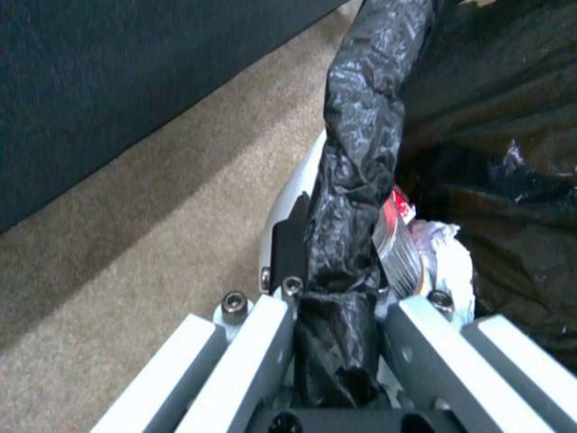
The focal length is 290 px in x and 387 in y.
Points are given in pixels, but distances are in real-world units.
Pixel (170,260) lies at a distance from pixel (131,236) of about 6.1 centimetres.
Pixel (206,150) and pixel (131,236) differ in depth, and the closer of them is pixel (131,236).
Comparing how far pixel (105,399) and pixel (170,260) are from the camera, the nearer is pixel (105,399).
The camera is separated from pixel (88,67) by 18.0 centimetres.
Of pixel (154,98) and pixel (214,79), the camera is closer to pixel (154,98).
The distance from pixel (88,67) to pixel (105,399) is 31.5 centimetres.
